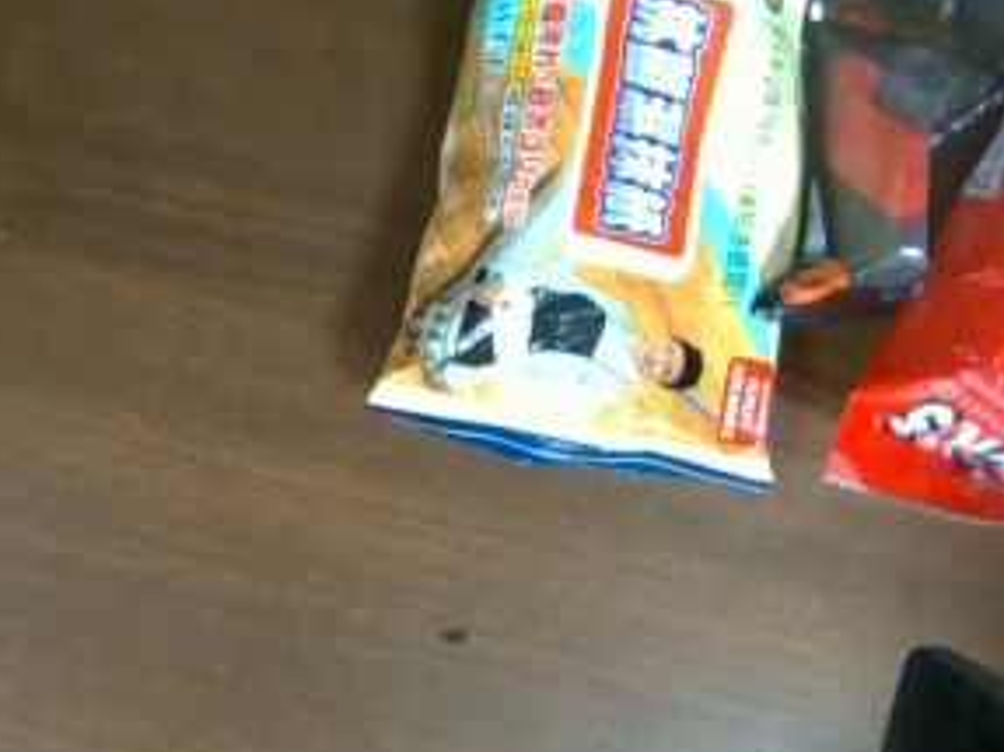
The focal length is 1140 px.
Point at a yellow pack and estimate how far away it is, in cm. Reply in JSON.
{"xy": [589, 355], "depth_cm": 35.8}
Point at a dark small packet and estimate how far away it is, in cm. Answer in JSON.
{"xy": [932, 36], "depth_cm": 36.9}
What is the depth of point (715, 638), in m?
0.392
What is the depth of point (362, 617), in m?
0.388
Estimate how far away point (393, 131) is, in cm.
39.2
